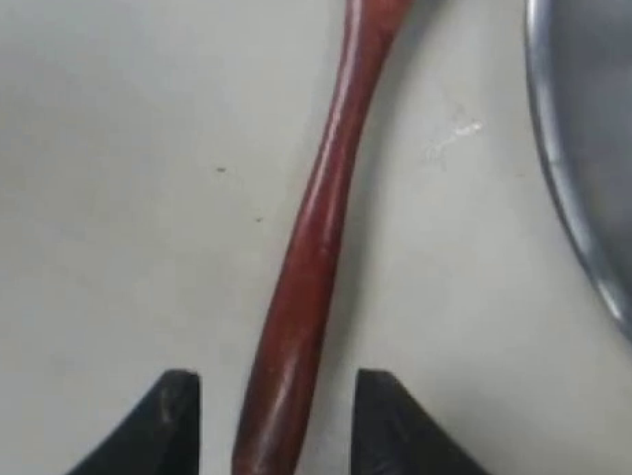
So how far away from us is the reddish wooden spoon at pixel 316,246 in this picture? Answer in a sentence. The camera is 14.1 centimeters from the reddish wooden spoon at pixel 316,246.
Now find how far pixel 284,301 is from the reddish wooden spoon at pixel 316,246. Tell me briefly. About 1.4 centimeters.
Range to pixel 141,361? Tell me briefly. 15.0 centimeters, roughly.
